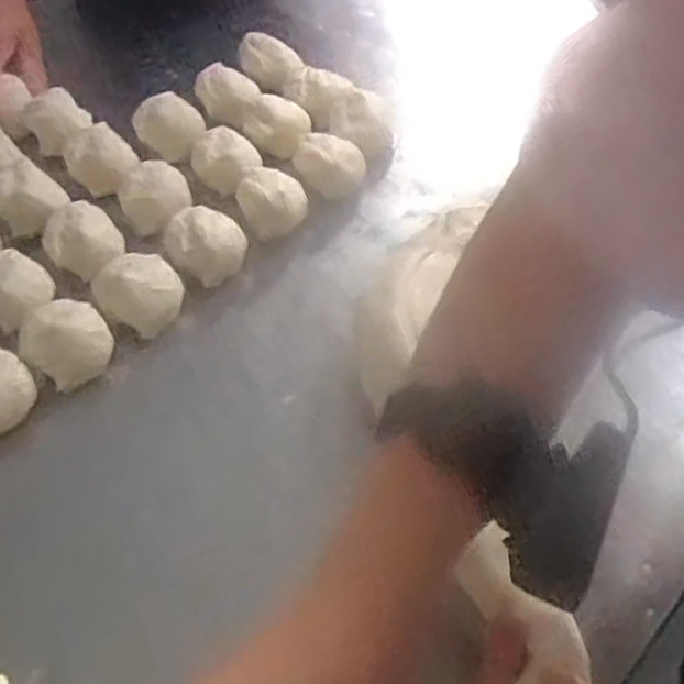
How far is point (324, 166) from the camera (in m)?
0.597
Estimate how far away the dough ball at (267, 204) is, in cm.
58.6
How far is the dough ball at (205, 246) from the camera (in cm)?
55.6
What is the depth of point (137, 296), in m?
0.505
